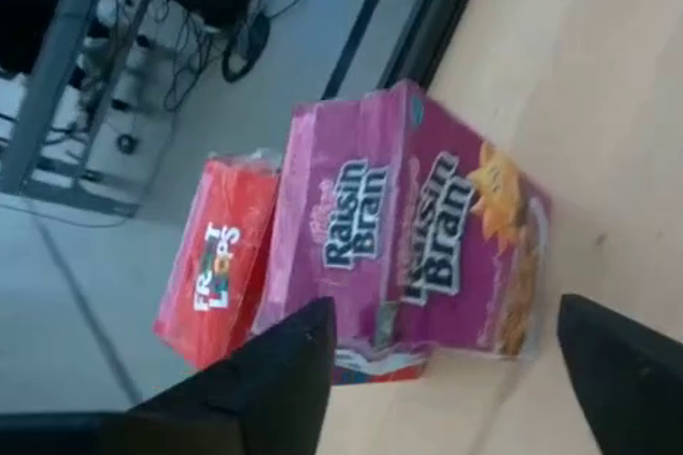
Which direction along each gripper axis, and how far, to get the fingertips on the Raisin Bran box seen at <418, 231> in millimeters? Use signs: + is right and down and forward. (-5, -8, 31)
